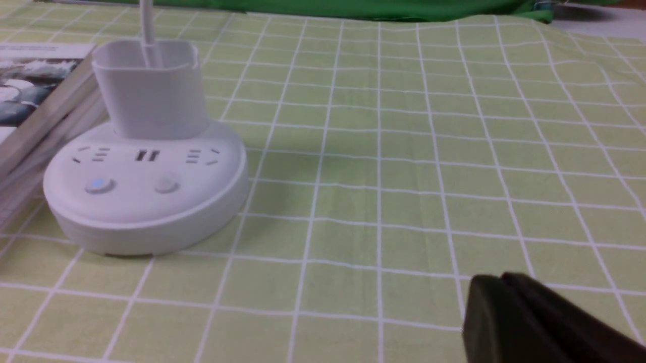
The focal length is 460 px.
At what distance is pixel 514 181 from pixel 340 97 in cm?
19.1

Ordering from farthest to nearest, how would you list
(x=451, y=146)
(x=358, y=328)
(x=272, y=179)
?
(x=451, y=146) > (x=272, y=179) > (x=358, y=328)

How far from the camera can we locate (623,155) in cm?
42.1

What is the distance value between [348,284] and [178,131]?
0.166 metres

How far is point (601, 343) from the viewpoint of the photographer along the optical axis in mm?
87

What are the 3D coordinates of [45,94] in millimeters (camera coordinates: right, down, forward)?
(-225, -75, 373)

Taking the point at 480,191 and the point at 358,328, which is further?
the point at 480,191

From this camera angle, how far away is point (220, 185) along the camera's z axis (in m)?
0.307

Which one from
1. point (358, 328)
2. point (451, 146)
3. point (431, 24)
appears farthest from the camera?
point (431, 24)

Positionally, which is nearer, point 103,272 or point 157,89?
point 103,272

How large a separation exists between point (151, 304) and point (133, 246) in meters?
0.039

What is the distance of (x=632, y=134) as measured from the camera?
0.449 meters

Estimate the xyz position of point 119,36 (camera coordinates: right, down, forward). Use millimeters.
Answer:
(-245, -181, 555)

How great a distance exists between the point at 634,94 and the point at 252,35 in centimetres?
44.9

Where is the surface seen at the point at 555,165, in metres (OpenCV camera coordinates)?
(0.205, -0.019, 0.405)

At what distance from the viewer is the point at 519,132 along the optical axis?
440 millimetres

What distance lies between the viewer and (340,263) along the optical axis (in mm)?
303

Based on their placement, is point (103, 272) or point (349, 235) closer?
point (103, 272)

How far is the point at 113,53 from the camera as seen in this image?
1.087 ft

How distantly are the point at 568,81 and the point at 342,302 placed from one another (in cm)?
40.3

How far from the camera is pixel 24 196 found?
1.064 ft

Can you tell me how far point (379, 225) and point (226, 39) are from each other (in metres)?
0.355

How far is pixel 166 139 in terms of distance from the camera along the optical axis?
33.8cm
